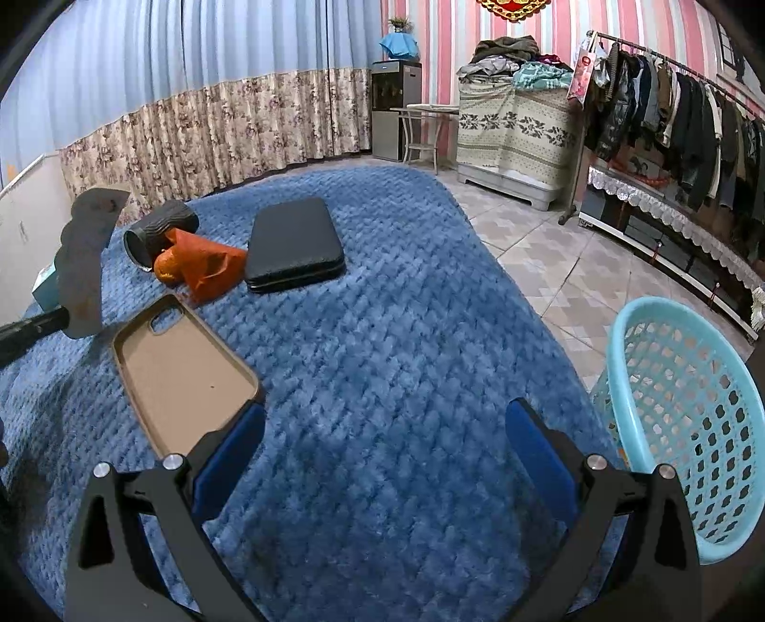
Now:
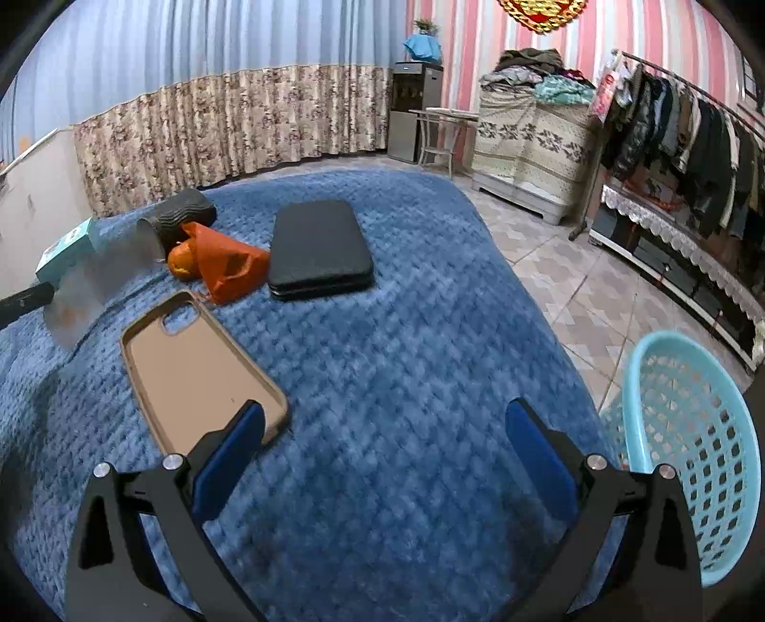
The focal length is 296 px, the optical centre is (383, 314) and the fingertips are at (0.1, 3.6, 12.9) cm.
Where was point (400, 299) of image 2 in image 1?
[369, 283]
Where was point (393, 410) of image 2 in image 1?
[362, 386]
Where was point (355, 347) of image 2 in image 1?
[326, 330]
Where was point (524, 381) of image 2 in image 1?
[498, 352]
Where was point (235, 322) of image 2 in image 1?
[216, 317]
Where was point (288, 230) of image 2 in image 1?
[264, 230]
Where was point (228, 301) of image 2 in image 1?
[209, 299]
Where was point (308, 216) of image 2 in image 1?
[284, 215]
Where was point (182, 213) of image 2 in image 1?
[166, 222]
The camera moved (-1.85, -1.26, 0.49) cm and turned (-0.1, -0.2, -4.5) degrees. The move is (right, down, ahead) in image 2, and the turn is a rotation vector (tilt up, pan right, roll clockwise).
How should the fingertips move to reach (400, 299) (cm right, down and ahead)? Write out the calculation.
Match in image 1: (369, 283)
Lens distortion: small
Corrected for the turn = (369, 283) rotated by (0.1, 0.2, 4.5) degrees = (373, 282)
Parallax in x = 373 − 400 = -27 px
Pixels from centre = 373 − 383 = -10 px
Depth = (focal length × move right − pixels from centre × move ahead) / parallax = (296 × (-1.85) − (-10) × 0.49) / (-27) = (-547.6 − (-4.9)) / (-27) = -542.7 / (-27) = 20.1 cm
Right of the camera = (x − centre x) × depth / focal length = (400 − 383) × 20.1 / 296 = 1.2 cm
Down from the camera = (y − centre y) × depth / focal length = (299 − 314) × 20.1 / 296 = -1.0 cm
Offset = (right, down, depth) − fingertips = (1.2, -1.0, 20.1) − (0.1, 3.6, 12.9) = (1.1, -4.6, 7.2) cm
Would closing now pinch that exact spot? no
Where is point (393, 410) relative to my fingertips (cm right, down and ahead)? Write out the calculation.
Match in image 1: (362, 386)
Lens distortion: small
Corrected for the turn = (362, 386) rotated by (0.1, 0.2, 4.5) degrees = (357, 384)
Parallax in x = 357 − 393 = -36 px
Pixels from centre = 357 − 383 = -26 px
Depth = (focal length × move right − pixels from centre × move ahead) / parallax = (296 × (-1.85) − (-26) × 0.49) / (-36) = (-547.6 − (-12.74)) / (-36) = -534.86 / (-36) = 14.9 cm
Right of the camera ≈ 0.5 cm
Down from the camera ≈ 5.0 cm
Offset = (right, down, depth) − fingertips = (0.5, 5.0, 14.9) − (0.1, 3.6, 12.9) = (0.4, 1.4, 2.0) cm
Would closing now pinch that exact spot? no
